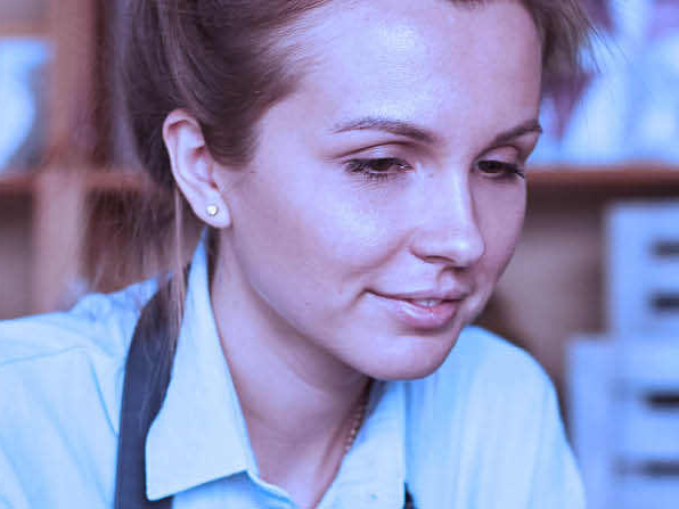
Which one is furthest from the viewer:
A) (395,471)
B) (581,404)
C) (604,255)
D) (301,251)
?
(604,255)

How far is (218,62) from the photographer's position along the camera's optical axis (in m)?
1.10

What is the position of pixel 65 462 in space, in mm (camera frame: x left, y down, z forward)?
(188, 143, 1112)

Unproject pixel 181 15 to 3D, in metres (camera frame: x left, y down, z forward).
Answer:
(0.11, -0.17, 1.13)

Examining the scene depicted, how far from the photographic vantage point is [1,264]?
2696mm

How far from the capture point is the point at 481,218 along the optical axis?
1.02 m

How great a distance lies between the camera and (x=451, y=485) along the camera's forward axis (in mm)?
1267

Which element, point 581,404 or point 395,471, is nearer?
point 395,471

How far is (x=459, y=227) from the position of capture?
0.99 meters

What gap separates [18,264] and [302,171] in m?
1.75

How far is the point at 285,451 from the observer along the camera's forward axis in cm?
123

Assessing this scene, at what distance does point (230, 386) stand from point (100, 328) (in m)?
0.11

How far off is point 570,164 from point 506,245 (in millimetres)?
1123

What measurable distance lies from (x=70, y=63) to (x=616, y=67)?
773 mm

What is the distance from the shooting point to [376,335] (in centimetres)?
101

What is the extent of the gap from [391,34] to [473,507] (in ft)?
1.45

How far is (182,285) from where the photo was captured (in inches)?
47.4

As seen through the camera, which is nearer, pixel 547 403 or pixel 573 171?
pixel 547 403

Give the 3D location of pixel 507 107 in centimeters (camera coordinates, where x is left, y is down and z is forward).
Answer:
(-11, -9, 100)

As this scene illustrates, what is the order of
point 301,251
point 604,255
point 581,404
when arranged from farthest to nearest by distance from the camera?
point 604,255
point 581,404
point 301,251

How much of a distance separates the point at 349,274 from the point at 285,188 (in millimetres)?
70

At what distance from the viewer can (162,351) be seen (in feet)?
3.85

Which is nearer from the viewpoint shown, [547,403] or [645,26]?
[547,403]
